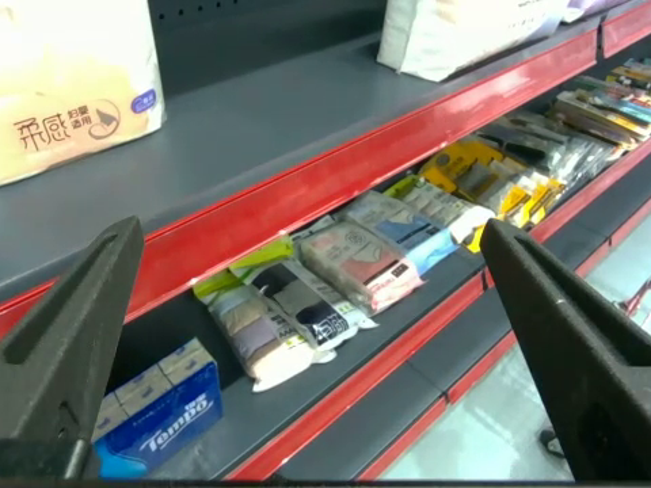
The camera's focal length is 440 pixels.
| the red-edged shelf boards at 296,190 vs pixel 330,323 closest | the red-edged shelf boards at 296,190 |
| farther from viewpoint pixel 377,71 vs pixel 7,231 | pixel 377,71 |
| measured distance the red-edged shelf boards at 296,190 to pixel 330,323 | 387 millimetres |
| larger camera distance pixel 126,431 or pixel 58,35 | pixel 126,431 |
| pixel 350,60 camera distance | 431 millimetres |
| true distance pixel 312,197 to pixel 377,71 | 169 millimetres |
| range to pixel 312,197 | 309 millimetres |
